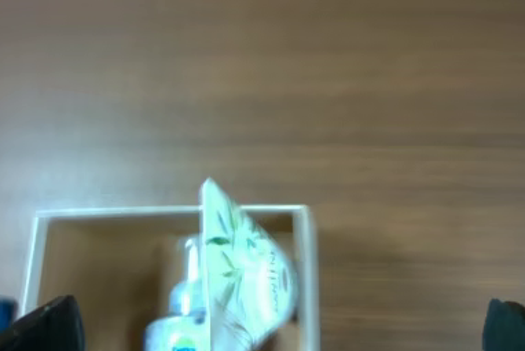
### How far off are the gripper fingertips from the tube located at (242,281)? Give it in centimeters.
Around 12.3cm, I'd say.

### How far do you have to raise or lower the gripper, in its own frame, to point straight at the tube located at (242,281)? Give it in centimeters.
You'd move 7.2cm down.

